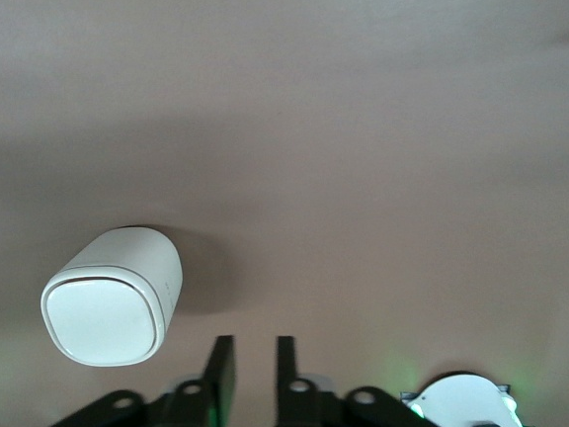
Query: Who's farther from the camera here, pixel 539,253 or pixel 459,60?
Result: pixel 539,253
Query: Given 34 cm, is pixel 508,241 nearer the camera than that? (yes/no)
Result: no
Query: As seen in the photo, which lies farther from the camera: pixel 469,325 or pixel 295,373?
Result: pixel 469,325
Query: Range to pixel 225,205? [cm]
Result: 51 cm
